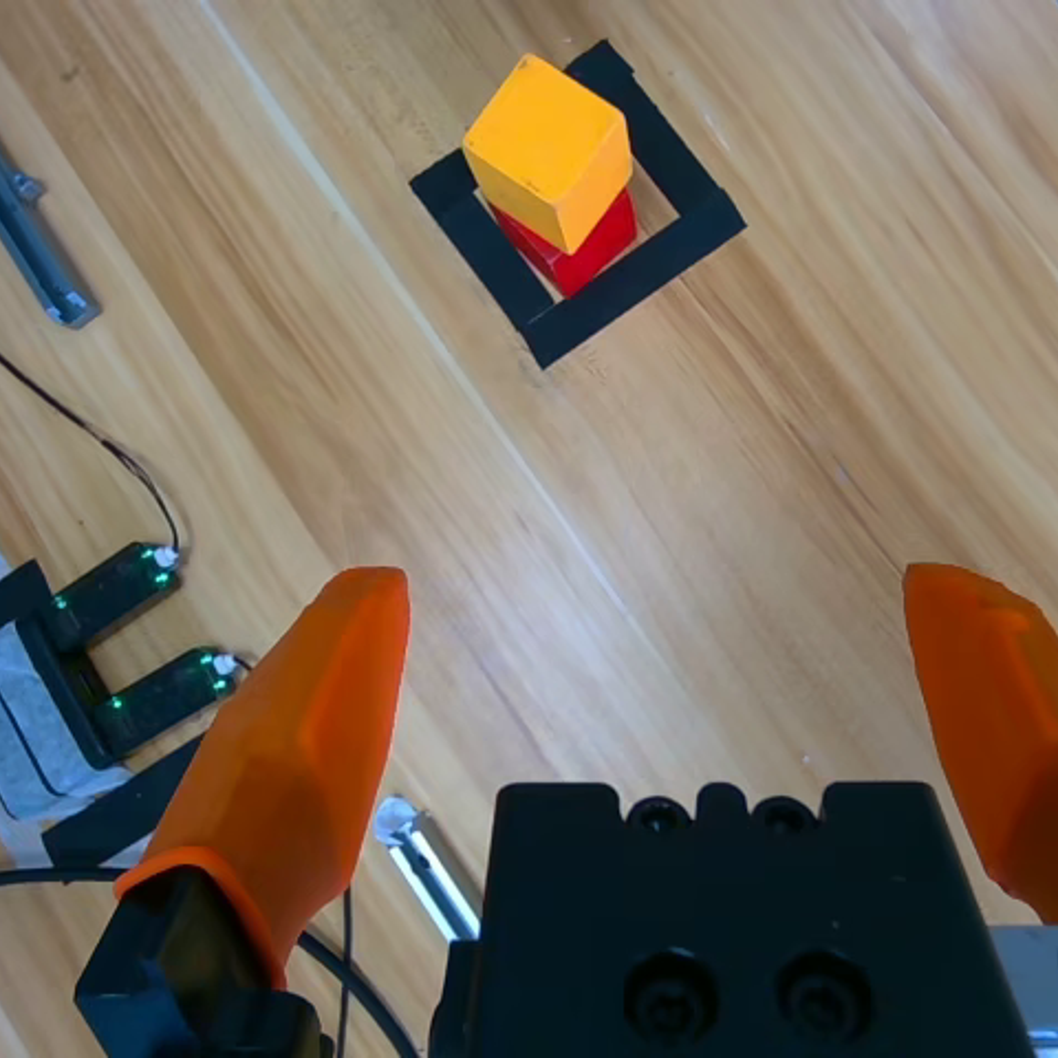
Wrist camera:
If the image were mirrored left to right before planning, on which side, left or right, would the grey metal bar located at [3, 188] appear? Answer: right
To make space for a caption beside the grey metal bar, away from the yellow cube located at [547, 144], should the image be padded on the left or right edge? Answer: left
